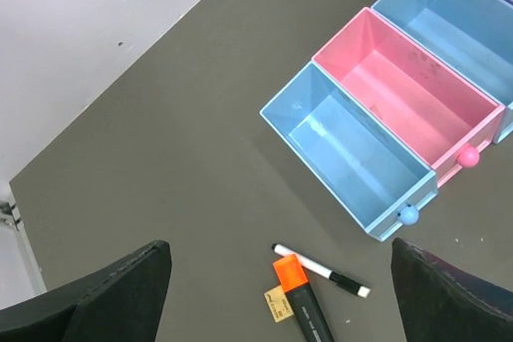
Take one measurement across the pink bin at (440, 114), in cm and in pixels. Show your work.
Real size ≈ 17.8 cm
Edge pixels: (349, 23), (479, 153)
Size in the image = √((479 − 349)² + (153 − 23)²) = 184 px
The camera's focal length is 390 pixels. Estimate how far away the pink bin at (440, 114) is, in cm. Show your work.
Distance from the camera = focal length × real size / size in the image = 390 × 17.8 / 184 = 37.7 cm
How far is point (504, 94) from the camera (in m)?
0.38
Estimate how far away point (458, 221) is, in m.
0.37
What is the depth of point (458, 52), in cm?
40.7
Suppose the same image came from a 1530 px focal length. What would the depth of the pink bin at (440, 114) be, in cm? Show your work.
Distance from the camera = focal length × real size / size in the image = 1530 × 17.8 / 184 = 148.0 cm
